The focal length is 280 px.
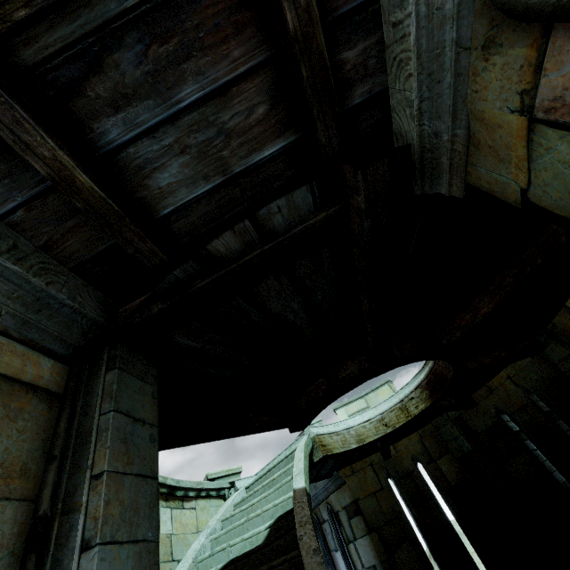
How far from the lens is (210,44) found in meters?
1.68

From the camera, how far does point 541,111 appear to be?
1.46 m

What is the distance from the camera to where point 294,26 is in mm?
1583

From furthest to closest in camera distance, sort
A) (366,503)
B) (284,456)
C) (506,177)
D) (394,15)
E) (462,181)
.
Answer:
(366,503), (284,456), (462,181), (506,177), (394,15)

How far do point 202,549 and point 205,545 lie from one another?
108 millimetres

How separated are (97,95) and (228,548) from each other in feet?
21.4

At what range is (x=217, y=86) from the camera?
1826mm

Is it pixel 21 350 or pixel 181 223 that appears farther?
pixel 181 223

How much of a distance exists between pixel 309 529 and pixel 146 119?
5.57 m

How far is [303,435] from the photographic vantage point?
666cm

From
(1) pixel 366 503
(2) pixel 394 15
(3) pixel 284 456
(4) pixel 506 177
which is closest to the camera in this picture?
(2) pixel 394 15

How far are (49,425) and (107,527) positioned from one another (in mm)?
678

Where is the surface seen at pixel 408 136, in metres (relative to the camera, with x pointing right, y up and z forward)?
(0.98, 1.18, 2.26)

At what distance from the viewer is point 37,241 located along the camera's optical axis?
81.0 inches

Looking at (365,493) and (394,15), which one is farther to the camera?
(365,493)

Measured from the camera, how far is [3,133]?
1472mm

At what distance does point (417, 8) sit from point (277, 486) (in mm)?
6961

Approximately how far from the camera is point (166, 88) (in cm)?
175

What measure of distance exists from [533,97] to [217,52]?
1.76 meters

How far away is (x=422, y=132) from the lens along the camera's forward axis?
7.07 feet

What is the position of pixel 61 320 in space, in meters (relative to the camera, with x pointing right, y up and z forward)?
(-1.64, -0.26, 2.08)

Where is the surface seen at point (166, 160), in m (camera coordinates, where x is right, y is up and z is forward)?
(-0.83, 0.87, 2.00)

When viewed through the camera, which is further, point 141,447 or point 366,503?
point 366,503
